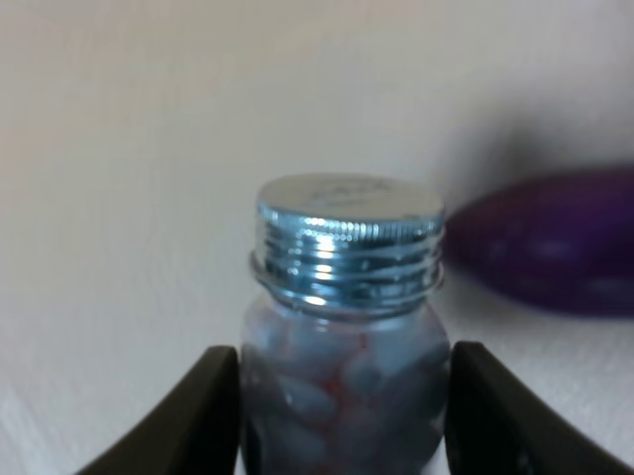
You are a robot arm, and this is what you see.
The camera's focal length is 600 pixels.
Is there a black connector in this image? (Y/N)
N
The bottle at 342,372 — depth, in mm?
95
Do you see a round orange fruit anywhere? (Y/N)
N
